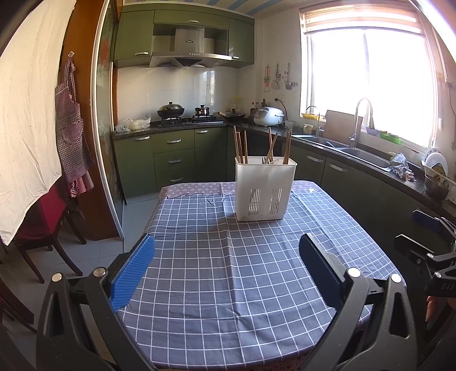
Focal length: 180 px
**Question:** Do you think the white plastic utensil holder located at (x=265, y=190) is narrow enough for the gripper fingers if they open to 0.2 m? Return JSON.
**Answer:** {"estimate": true}

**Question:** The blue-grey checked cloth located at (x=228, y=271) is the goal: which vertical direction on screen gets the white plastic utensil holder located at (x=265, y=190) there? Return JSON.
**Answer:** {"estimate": "down"}

